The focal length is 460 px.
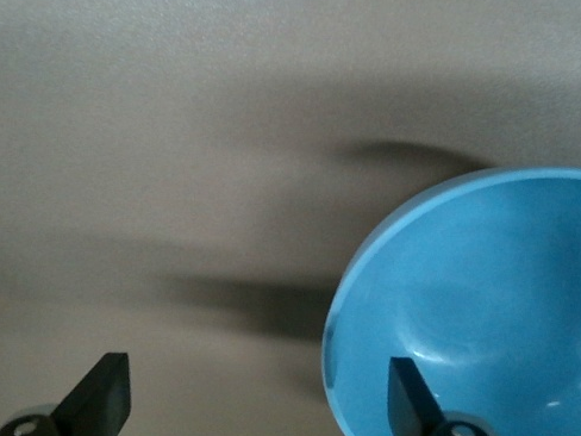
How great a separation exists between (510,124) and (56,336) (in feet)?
0.756

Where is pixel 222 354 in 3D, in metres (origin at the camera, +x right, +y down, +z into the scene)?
(-0.033, 0.066, 0.226)

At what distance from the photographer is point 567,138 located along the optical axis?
0.596 ft

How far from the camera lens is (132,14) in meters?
0.177

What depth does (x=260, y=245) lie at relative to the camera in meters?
0.206

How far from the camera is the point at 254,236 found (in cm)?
20.4

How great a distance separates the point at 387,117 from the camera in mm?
184

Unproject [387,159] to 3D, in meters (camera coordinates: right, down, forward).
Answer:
(0.040, -0.024, 0.190)

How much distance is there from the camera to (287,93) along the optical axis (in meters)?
0.183

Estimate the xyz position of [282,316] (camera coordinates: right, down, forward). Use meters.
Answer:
(-0.004, 0.046, 0.217)

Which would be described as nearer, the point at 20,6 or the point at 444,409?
the point at 20,6

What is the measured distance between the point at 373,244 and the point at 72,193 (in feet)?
0.451

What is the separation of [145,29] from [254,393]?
0.574 feet

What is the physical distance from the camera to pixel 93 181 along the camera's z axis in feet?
0.660

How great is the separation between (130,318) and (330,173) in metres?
0.119

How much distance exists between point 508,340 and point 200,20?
0.608 ft

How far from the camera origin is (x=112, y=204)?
0.204 metres

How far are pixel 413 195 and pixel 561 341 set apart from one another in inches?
3.45

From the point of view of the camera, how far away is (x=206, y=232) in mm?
206

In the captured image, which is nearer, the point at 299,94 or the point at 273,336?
the point at 299,94

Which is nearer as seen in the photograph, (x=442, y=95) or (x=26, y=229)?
(x=442, y=95)
